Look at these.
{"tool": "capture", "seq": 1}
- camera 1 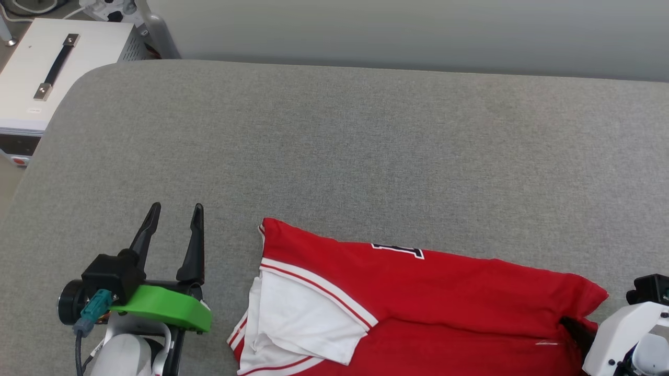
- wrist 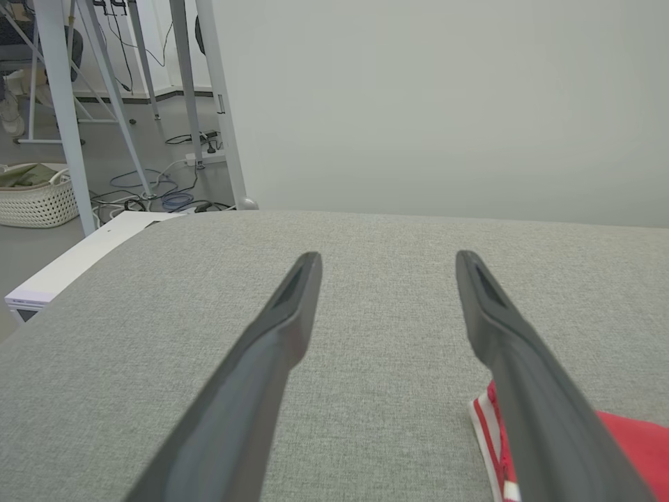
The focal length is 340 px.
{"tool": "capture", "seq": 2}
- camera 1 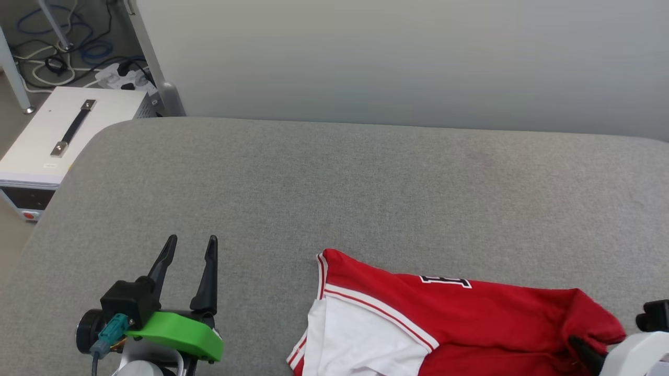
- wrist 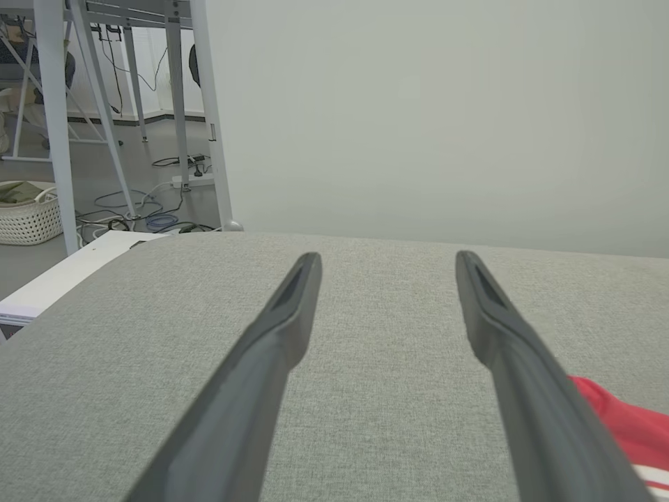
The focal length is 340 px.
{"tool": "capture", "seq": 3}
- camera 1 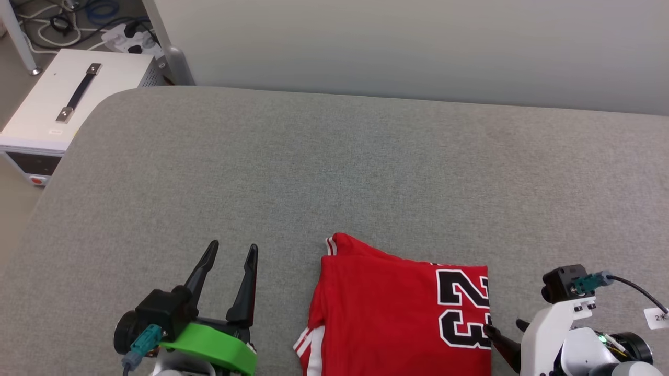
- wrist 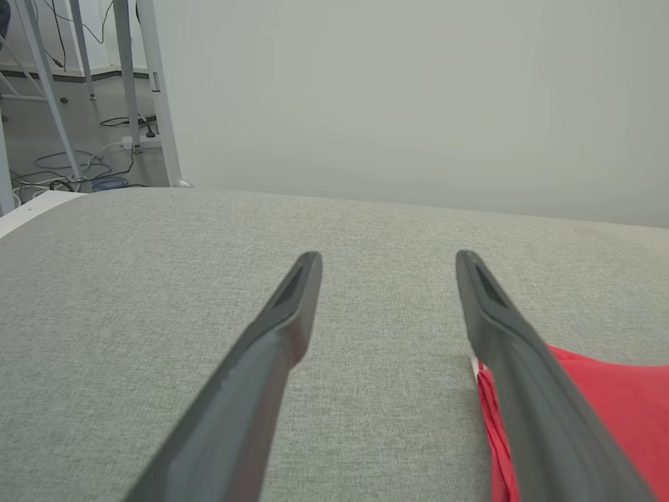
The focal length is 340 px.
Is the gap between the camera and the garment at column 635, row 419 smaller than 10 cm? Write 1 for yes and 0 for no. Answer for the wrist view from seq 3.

0

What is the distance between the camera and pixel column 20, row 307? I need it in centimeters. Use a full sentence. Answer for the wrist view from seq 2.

From the look of it, pixel column 20, row 307 is 67.7 cm from the camera.

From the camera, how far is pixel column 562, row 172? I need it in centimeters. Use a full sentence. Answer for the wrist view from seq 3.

Pixel column 562, row 172 is at a depth of 63.6 cm.

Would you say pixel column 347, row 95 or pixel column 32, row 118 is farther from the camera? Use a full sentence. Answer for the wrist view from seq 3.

Comparing pixel column 347, row 95 with pixel column 32, row 118, the object at greater depth is pixel column 32, row 118.

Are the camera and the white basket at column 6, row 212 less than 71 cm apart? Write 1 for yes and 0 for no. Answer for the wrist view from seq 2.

0

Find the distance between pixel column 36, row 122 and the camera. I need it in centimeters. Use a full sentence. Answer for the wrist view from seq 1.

Looking through the camera, pixel column 36, row 122 is about 216.4 cm away.

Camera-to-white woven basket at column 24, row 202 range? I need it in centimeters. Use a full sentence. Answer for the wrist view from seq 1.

The distance between the camera and the white woven basket at column 24, row 202 comes out to 115.4 cm.

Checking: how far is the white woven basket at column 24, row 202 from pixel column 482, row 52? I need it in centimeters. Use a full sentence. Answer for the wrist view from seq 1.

A straight line from the white woven basket at column 24, row 202 to pixel column 482, row 52 would be 138.7 cm long.

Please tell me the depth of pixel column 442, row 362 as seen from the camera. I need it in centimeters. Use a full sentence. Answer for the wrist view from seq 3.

The camera is separated from pixel column 442, row 362 by 24.6 cm.

